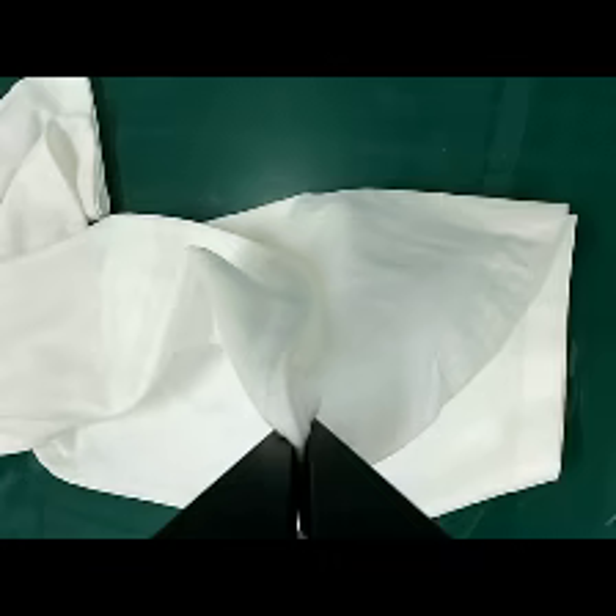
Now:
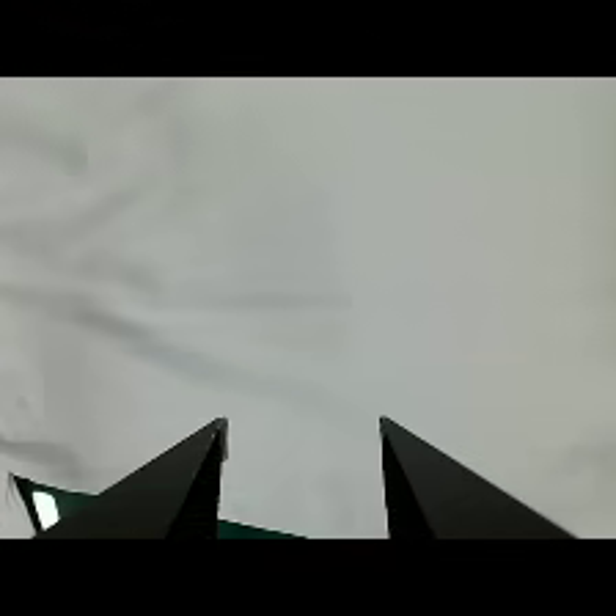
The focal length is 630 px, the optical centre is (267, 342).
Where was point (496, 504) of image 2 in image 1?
on the gripper
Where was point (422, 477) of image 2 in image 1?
on the gripper
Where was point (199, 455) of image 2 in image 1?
on the gripper
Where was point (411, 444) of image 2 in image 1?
on the gripper
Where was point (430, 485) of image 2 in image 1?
on the gripper
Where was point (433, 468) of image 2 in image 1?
on the gripper
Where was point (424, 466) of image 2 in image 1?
on the gripper
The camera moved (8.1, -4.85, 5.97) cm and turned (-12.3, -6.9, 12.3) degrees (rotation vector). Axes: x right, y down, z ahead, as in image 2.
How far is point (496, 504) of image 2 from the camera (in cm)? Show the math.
Same point in image 1: it moves with the camera, so can't triangulate
Estimated depth ≈ 11.9 cm
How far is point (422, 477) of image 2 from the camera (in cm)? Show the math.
Same point in image 1: it moves with the camera, so can't triangulate
Estimated depth ≈ 13.8 cm
